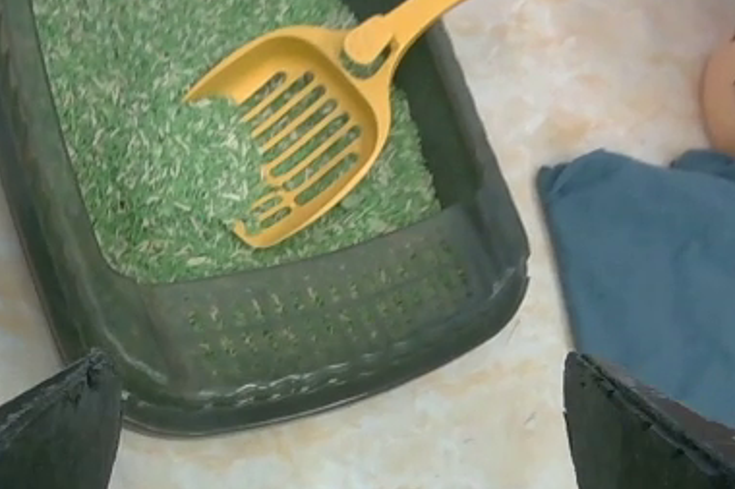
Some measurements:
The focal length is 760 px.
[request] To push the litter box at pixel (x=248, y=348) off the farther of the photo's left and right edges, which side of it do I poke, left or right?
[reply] Left
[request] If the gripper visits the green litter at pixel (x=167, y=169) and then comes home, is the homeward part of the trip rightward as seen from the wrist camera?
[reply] Yes
